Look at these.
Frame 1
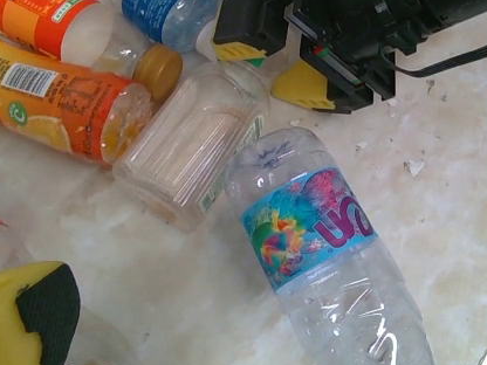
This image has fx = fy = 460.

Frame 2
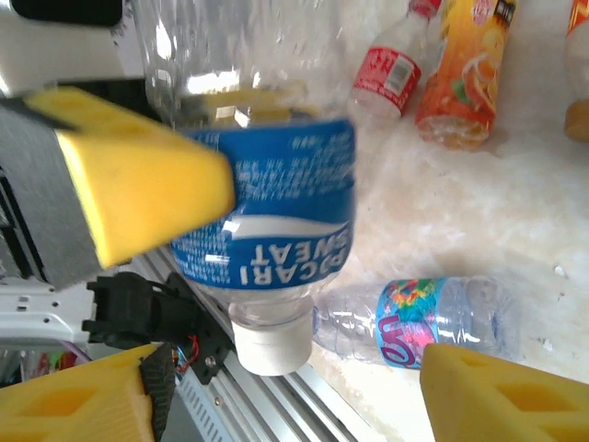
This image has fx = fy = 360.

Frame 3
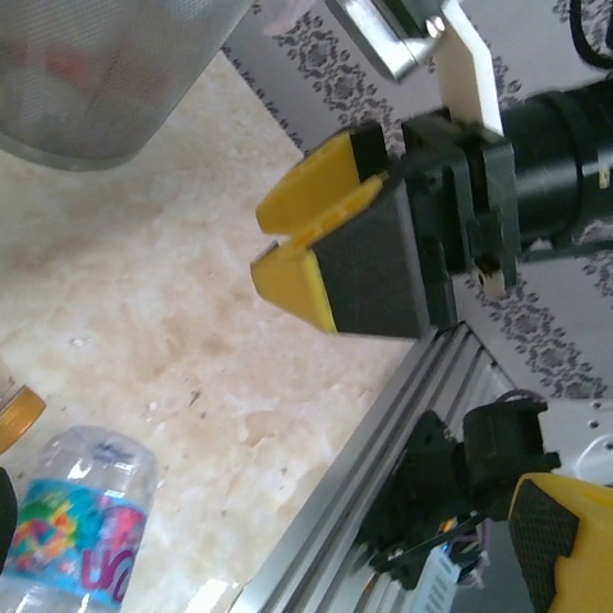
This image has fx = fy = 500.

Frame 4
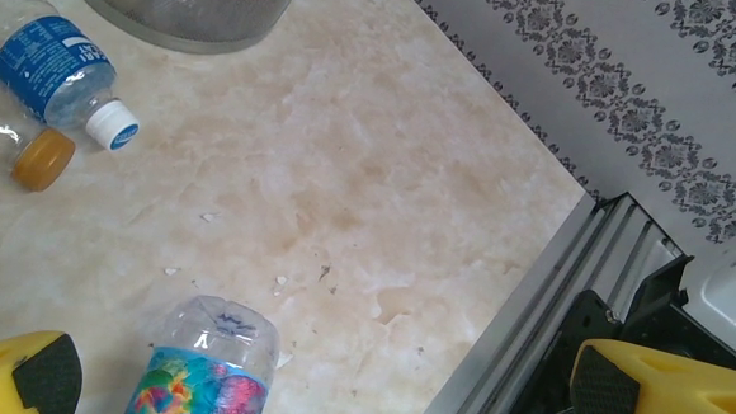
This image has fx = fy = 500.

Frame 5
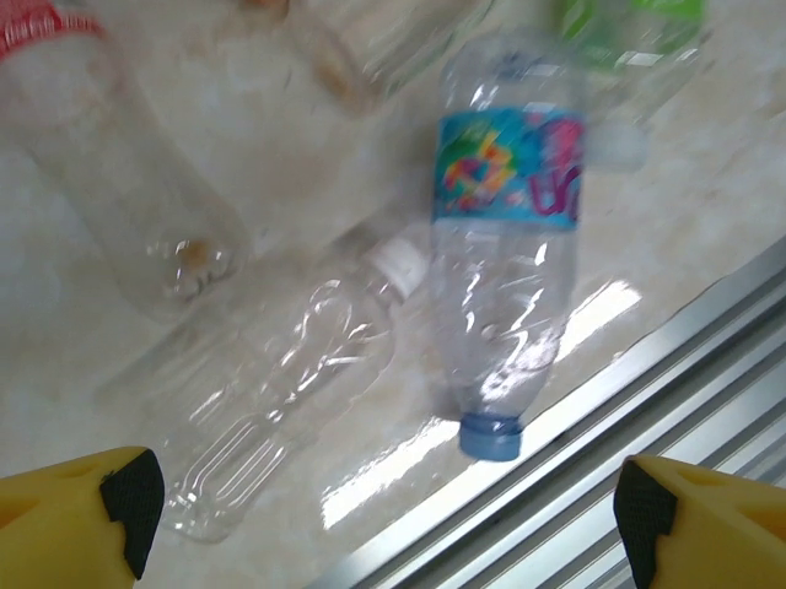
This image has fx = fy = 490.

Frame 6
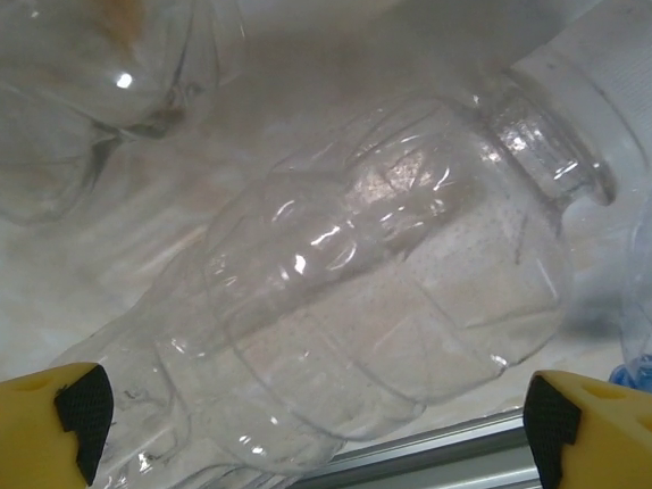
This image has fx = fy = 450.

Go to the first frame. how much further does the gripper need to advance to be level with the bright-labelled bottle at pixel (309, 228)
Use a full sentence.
For the fingertips to be even with the bright-labelled bottle at pixel (309, 228), the arm must advance 0.128 meters.
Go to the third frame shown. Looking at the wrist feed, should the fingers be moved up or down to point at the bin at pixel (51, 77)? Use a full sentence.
In the wrist camera frame, the gripper points at the bin at pixel (51, 77) by going up.
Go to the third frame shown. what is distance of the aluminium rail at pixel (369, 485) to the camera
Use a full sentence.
From where the picture was taken, the aluminium rail at pixel (369, 485) is about 0.476 meters away.
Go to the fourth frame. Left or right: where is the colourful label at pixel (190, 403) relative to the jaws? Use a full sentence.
To center on the colourful label at pixel (190, 403), the arm must translate left.
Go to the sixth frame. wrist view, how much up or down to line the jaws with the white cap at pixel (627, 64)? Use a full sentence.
On the wrist cam picture, the white cap at pixel (627, 64) is away from where the fingers aim, vertically, by 0.064 meters up.
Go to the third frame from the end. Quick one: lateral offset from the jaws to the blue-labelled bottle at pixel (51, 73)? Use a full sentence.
To be in line with the blue-labelled bottle at pixel (51, 73), the fingertips should slide 0.175 meters to the left.
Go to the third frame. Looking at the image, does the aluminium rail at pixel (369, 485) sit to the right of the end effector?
Yes
